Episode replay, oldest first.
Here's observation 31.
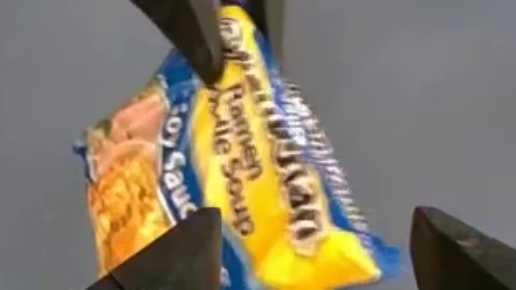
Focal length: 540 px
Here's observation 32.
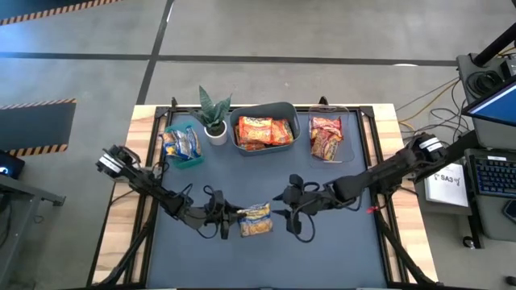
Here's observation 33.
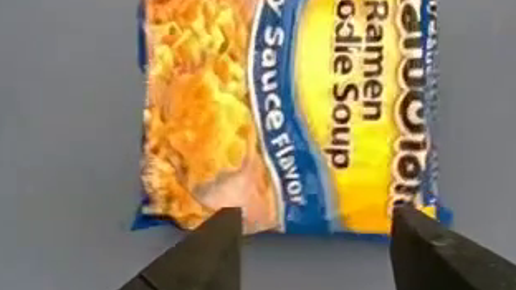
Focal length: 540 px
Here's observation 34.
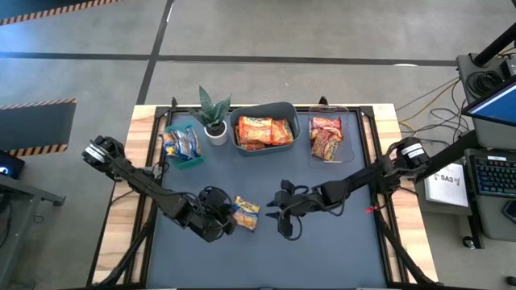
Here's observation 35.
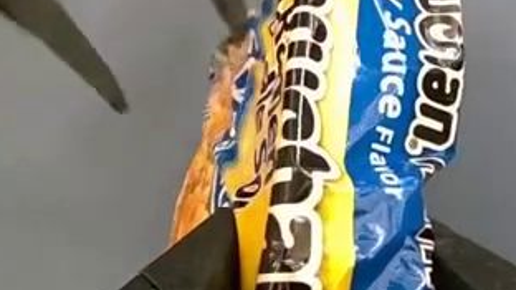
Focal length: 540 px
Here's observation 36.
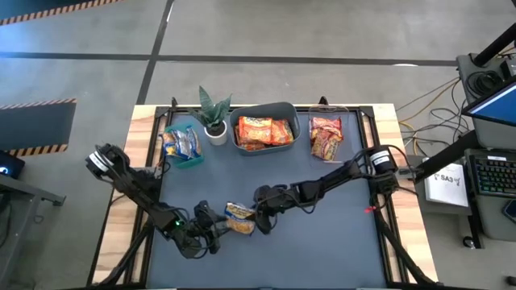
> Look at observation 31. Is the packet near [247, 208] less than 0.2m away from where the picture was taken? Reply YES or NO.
YES
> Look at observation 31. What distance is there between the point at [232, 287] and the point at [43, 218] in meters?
about 0.16m
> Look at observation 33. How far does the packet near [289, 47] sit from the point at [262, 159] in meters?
about 0.04m
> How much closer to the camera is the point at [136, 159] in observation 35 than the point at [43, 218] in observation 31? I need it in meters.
0.06m
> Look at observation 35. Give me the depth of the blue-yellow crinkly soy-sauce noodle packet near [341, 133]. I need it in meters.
about 0.08m
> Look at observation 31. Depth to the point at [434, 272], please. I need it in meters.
about 0.09m
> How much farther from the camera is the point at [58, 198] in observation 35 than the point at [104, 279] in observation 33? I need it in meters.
0.03m
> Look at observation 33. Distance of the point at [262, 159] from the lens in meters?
about 0.17m
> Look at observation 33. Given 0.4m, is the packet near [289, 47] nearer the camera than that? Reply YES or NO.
YES
